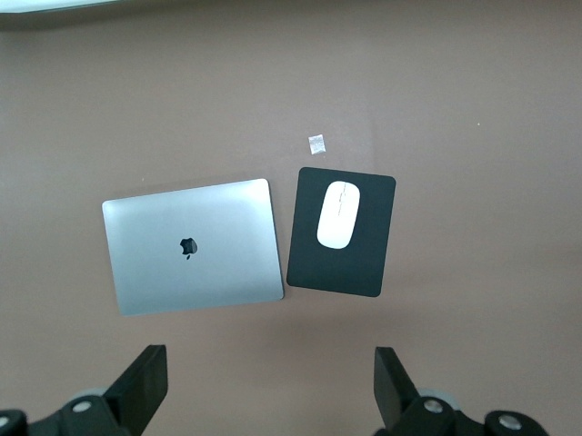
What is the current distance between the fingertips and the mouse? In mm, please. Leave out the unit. 443
